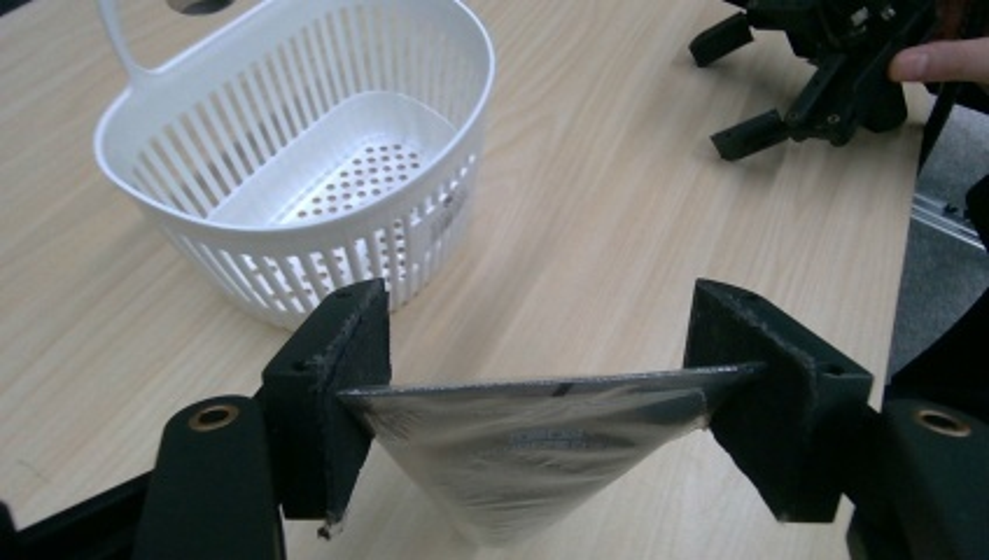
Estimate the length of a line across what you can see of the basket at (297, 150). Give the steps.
True span ≈ 13.4 cm
Edge pixels: (99, 164), (474, 164)
Span in pixels = 474 − 99 = 375 px
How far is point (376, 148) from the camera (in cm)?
31.3
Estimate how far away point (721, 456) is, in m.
0.241
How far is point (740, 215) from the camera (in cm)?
31.7
